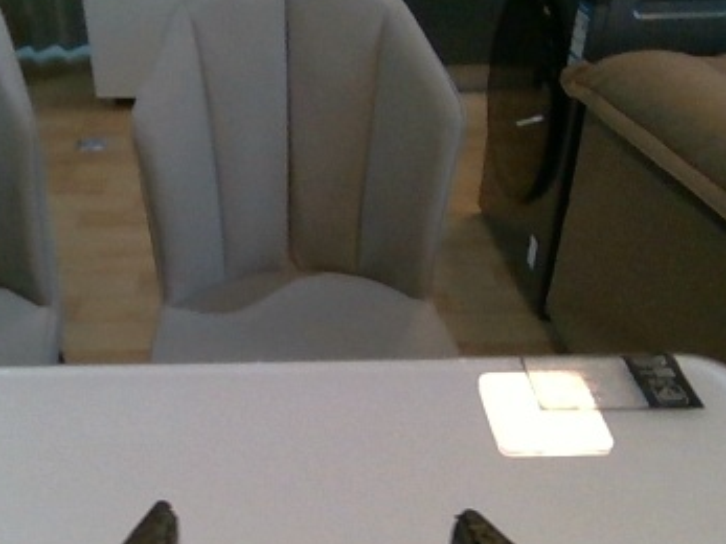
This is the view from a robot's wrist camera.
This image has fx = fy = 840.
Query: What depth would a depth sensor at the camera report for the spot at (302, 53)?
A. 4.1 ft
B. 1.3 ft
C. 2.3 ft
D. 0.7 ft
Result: A
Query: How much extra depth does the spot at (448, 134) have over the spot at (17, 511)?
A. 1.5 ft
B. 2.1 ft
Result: B
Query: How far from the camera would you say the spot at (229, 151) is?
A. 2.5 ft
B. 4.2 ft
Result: B
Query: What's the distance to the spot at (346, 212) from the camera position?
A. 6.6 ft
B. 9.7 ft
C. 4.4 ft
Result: C
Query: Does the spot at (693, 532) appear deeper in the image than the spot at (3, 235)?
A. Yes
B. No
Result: B
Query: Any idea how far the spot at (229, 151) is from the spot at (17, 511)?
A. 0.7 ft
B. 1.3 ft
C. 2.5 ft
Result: C
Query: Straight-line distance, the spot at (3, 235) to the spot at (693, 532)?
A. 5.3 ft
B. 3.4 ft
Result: B
